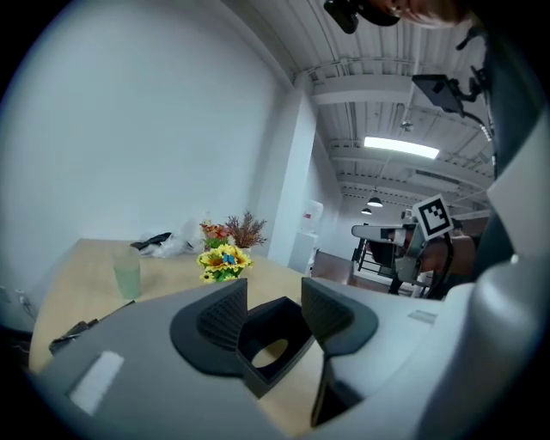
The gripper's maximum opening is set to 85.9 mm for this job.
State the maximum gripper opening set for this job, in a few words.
85.9 mm
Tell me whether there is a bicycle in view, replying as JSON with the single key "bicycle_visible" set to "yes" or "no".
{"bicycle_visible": "no"}
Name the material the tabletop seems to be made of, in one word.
Wood
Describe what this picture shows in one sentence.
A wide-angle view past a gripper's dark jaws shows a light wooden table with a pale green cup and colorful flowers, in a white room with an exposed ceiling.
How far off is the point near (278, 336) from whoever took this picture?
Looks like 0.288 m.
